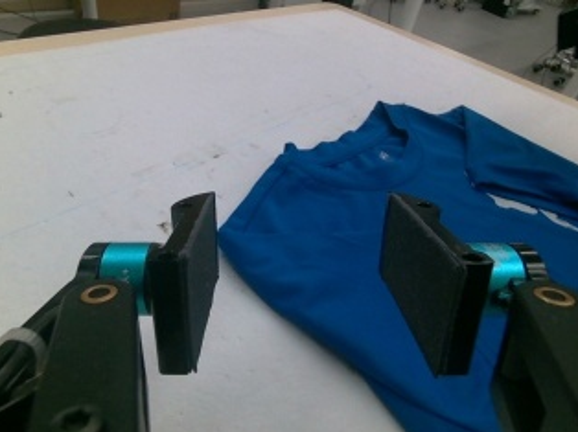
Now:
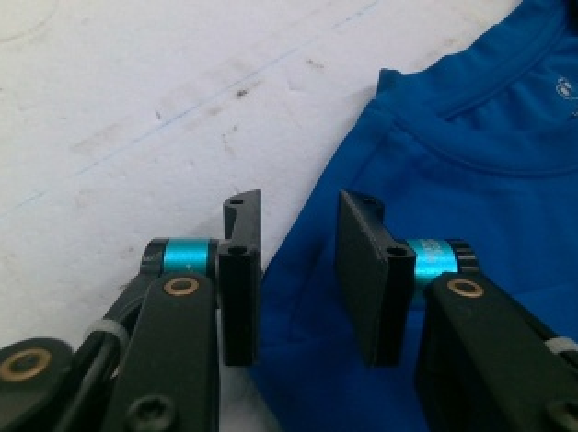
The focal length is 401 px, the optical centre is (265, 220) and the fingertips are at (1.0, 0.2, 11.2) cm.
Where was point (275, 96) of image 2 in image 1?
[233, 158]
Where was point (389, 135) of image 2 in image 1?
[287, 167]
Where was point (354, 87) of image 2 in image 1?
[274, 155]
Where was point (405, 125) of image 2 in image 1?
[297, 164]
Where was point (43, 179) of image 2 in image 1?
[118, 185]
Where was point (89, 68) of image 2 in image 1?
[138, 144]
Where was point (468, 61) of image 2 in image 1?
[334, 145]
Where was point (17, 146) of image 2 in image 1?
[105, 172]
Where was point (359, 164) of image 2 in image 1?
[273, 180]
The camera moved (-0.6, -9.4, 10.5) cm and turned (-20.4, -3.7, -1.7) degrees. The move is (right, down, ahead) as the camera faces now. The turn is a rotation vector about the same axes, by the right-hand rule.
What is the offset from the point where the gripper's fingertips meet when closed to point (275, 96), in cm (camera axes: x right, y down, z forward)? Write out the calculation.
Same point in image 1: (233, 158)
Lens distortion: small
With the camera's turn undone = (233, 158) rotated by (20.4, 3.7, 1.7) degrees = (261, -4)
Parallax in y = -4 - 96 = -100 px
Pixels from centre = -4 - 220 = -224 px
Depth = (focal length * move down - pixels from centre * move ahead) / parallax = (401 * (-9.4) - (-224) * 10.5) / (-100) = (-3769.4 - (-2352)) / (-100) = -1417.4 / (-100) = 14.2 cm
Right of the camera = (x - centre x) * depth / focal length = (275 - 265) * 14.2 / 401 = 0.4 cm
Down from the camera = (y - centre y) * depth / focal length = (96 - 220) * 14.2 / 401 = -4.4 cm
Offset = (right, down, depth) - fingertips = (0.4, -4.4, 14.2) - (1.0, 0.2, 11.2) = (-0.6, -4.6, 3.0) cm
Between the fingers? no
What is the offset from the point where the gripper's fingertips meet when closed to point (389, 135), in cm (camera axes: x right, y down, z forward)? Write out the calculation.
Same point in image 1: (287, 167)
Lens distortion: small
With the camera's turn undone = (287, 167) rotated by (20.4, 3.7, 1.7) degrees = (322, 8)
Parallax in y = 8 - 135 = -127 px
Pixels from centre = 8 - 220 = -212 px
Depth = (focal length * move down - pixels from centre * move ahead) / parallax = (401 * (-9.4) - (-212) * 10.5) / (-127) = (-3769.4 - (-2226)) / (-127) = -1543.4 / (-127) = 12.2 cm
Right of the camera = (x - centre x) * depth / focal length = (389 - 265) * 12.2 / 401 = 3.8 cm
Down from the camera = (y - centre y) * depth / focal length = (135 - 220) * 12.2 / 401 = -2.6 cm
Offset = (right, down, depth) - fingertips = (3.8, -2.6, 12.2) - (1.0, 0.2, 11.2) = (2.8, -2.8, 1.0) cm
Between the fingers? no
